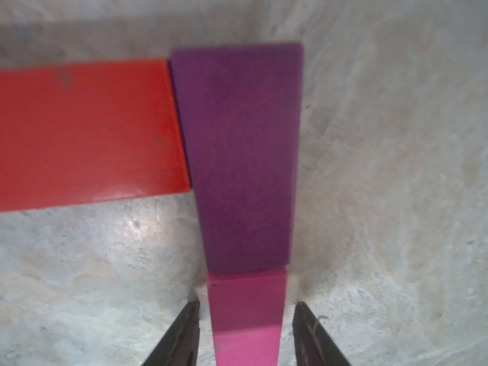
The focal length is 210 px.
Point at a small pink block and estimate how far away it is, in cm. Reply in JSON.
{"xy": [246, 295], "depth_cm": 7.4}
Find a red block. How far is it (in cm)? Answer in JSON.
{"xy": [71, 132], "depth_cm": 4.7}
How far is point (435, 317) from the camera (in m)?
0.120
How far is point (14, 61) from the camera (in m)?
0.054
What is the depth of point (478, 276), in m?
0.108
